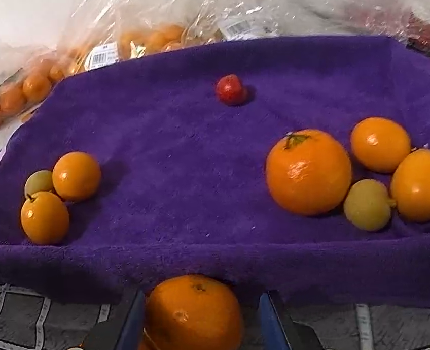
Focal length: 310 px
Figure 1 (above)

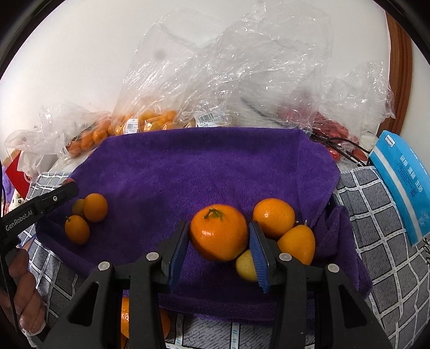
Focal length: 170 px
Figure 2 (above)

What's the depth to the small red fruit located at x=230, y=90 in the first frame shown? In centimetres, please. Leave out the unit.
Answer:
23.2
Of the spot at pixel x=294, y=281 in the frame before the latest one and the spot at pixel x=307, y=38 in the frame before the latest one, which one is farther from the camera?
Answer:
spot at pixel x=307, y=38 in the frame before the latest one
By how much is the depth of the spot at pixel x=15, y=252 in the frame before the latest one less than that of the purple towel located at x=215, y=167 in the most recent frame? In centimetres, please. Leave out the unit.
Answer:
6.9
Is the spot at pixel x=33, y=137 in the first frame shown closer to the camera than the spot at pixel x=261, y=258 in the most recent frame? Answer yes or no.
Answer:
No.
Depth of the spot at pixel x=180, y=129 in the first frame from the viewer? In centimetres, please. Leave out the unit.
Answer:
23.4
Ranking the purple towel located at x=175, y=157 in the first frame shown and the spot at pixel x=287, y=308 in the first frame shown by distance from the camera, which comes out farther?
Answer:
purple towel located at x=175, y=157 in the first frame shown
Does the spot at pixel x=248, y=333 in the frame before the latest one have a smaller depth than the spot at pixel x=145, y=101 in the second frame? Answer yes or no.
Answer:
Yes.
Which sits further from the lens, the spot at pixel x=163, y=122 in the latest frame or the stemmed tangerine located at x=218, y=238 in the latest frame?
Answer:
spot at pixel x=163, y=122 in the latest frame
